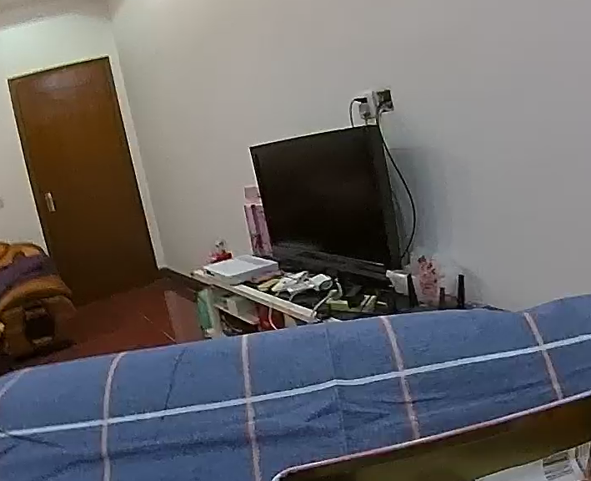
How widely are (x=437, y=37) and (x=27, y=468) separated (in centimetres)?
145.5

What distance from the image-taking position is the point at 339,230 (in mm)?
1749

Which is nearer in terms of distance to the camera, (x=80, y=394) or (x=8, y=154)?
(x=80, y=394)

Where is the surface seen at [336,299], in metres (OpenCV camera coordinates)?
(0.126, 0.179, 1.575)

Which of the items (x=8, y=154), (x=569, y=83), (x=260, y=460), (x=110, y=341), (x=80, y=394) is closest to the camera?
(x=260, y=460)

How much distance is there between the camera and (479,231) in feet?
4.634

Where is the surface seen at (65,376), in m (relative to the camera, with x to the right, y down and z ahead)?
(-0.155, 0.088, 0.312)

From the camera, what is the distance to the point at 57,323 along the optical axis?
2941mm

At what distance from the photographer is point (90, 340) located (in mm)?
3142

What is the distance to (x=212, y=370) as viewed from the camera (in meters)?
0.298

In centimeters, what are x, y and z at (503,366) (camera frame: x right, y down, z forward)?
(12.1, 6.6, 27.3)

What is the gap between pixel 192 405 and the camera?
0.924 ft

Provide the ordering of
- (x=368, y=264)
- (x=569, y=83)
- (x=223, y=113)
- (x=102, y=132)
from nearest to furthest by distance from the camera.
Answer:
(x=569, y=83)
(x=368, y=264)
(x=223, y=113)
(x=102, y=132)

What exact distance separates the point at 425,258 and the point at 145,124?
3.052 meters

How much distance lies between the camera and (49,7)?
384.2cm

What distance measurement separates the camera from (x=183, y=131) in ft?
10.759

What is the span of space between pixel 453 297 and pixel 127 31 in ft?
11.593

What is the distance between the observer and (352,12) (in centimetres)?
164.7

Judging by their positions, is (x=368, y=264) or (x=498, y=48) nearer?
(x=498, y=48)

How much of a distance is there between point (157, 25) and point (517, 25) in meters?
2.652

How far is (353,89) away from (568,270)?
951mm

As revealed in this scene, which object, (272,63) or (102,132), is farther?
(102,132)

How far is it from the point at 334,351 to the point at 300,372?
24 mm
